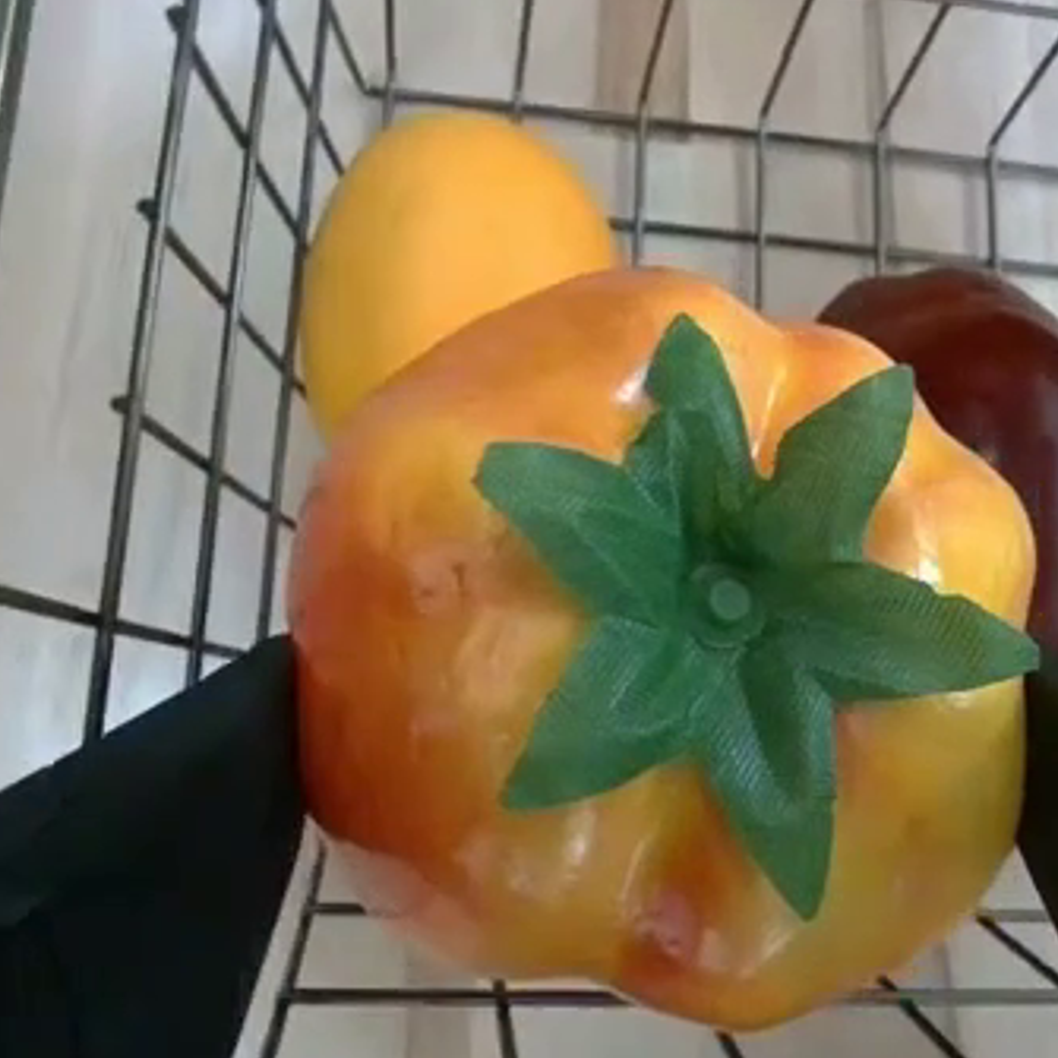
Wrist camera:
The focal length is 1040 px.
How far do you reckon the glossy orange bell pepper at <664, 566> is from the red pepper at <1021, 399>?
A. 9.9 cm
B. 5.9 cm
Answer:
A
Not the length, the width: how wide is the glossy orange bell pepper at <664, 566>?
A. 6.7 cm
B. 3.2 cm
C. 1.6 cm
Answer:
A
